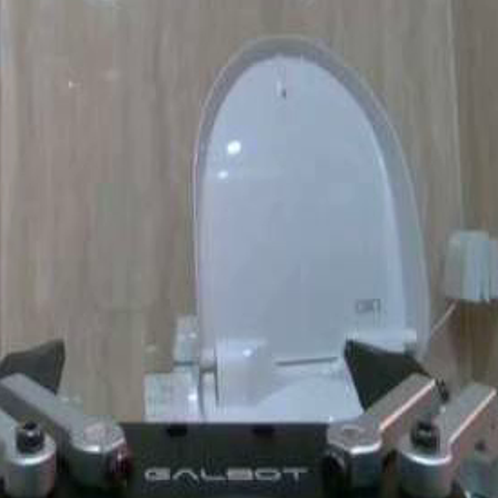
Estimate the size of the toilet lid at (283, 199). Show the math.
True size ≈ 38.3 cm
Opposite edges: (194, 201), (413, 197)
Size in pixels = √((413 - 194)² + (201 - 197)²) = 219 px
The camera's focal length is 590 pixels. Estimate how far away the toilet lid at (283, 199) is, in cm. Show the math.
Depth = focal length × true size / size in pixels = 590 × 38.3 / 219 = 103.2 cm
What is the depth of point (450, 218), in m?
1.351
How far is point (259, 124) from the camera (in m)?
1.087
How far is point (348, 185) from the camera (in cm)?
106.7
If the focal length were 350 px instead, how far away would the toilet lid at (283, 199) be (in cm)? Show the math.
Depth = focal length × true size / size in pixels = 350 × 38.3 / 219 = 61.2 cm
